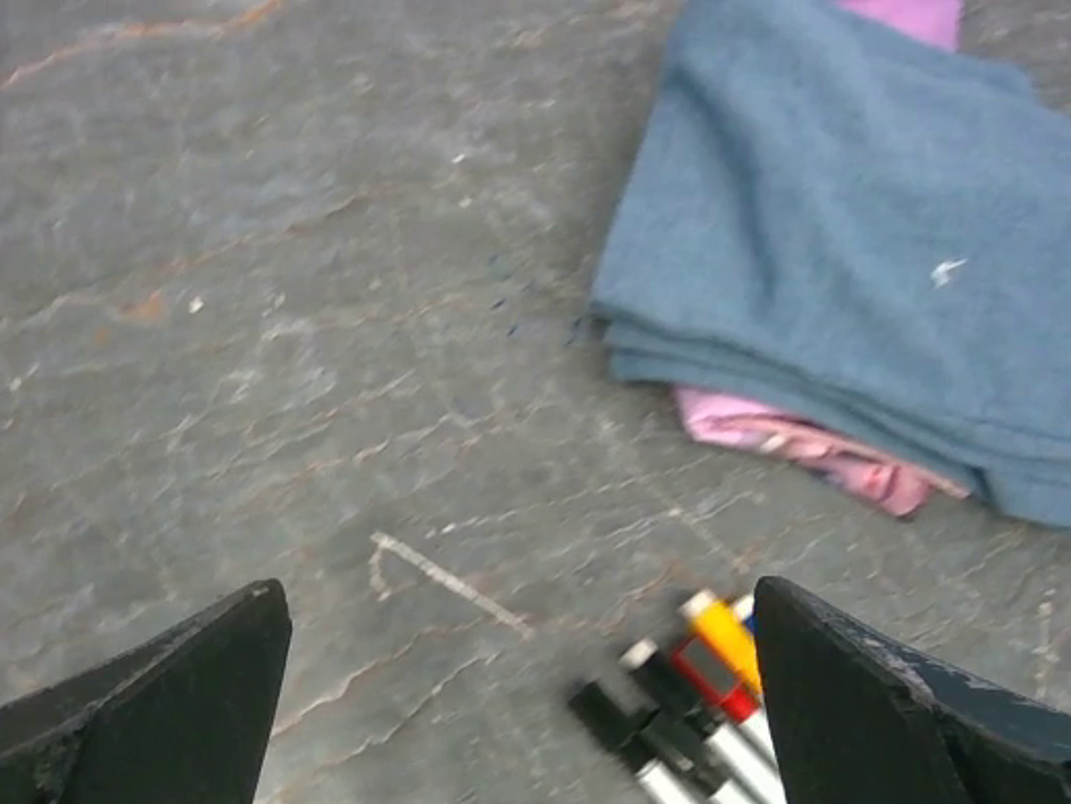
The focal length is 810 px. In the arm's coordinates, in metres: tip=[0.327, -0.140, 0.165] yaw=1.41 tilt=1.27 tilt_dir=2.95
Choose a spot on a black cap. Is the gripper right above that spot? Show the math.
Black cap: at (593, 707)
Where the gripper would land: (471, 706)
Offset right in the picture ≈ 0.041 m
Offset up in the picture ≈ -0.001 m
Picture right, in the arm's axes = (cos(yaw), sin(yaw)) = (cos(1.41), sin(1.41)) = (0.160, 0.987)
Picture up, in the arm's axes = (-sin(yaw), cos(yaw)) = (-0.987, 0.160)
Move = offset right × picture right + offset up × picture up = 0.041 × (0.160, 0.987) + (-0.001) × (-0.987, 0.160) = (0.008, 0.040) m
Goal = tip + move = (0.327, -0.140) + (0.008, 0.040) = (0.335, -0.100) m
Distance to move = √(0.008² + 0.040²) = 0.041 m
Lined up (within 0.02 m)? 0.041 ≥ 0.02, so no
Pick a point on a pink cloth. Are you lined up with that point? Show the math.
Pink cloth: at (732, 421)
Where the gripper would land: (471, 706)
Offset right in the picture ≈ 0.098 m
Offset up in the picture ≈ 0.107 m
Picture right, in the arm's axes = (cos(yaw), sin(yaw)) = (cos(1.41), sin(1.41)) = (0.160, 0.987)
Picture up, in the arm's axes = (-sin(yaw), cos(yaw)) = (-0.987, 0.160)
Move = offset right × picture right + offset up × picture up = 0.098 × (0.160, 0.987) + 0.107 × (-0.987, 0.160) = (-0.090, 0.114) m
Goal = tip + move = (0.327, -0.140) + (-0.090, 0.114) = (0.237, -0.026) m
Distance to move = √((-0.090)² + 0.114²) = 0.145 m
Lined up (within 0.02 m)? 0.145 ≥ 0.02, so no
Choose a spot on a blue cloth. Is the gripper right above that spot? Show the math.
Blue cloth: at (860, 245)
Where the gripper would land: (471, 706)
Offset right in the picture ≈ 0.144 m
Offset up in the picture ≈ 0.168 m
Picture right, in the arm's axes = (cos(yaw), sin(yaw)) = (cos(1.41), sin(1.41)) = (0.160, 0.987)
Picture up, in the arm's axes = (-sin(yaw), cos(yaw)) = (-0.987, 0.160)
Move = offset right × picture right + offset up × picture up = 0.144 × (0.160, 0.987) + 0.168 × (-0.987, 0.160) = (-0.143, 0.169) m
Goal = tip + move = (0.327, -0.140) + (-0.143, 0.169) = (0.184, 0.029) m
Distance to move = √((-0.143)² + 0.169²) = 0.221 m
Lined up (within 0.02 m)? 0.221 ≥ 0.02, so no
